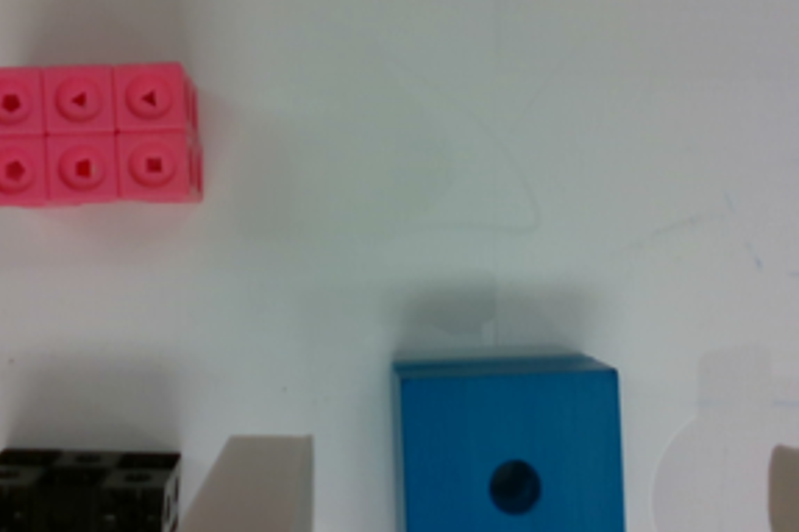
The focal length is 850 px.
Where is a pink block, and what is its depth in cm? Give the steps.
Position in the image: (9, 96)
Endpoints: (8, 68), (8, 135)
Size in the image = 135 - 68 = 67 px
Physical size ~ 1.9 cm
Distance from the camera = focal length * physical size / size in the image = 850 * 1.9 / 67 = 24.1 cm
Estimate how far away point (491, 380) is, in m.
0.265
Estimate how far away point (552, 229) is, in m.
0.296
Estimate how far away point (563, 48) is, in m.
0.296
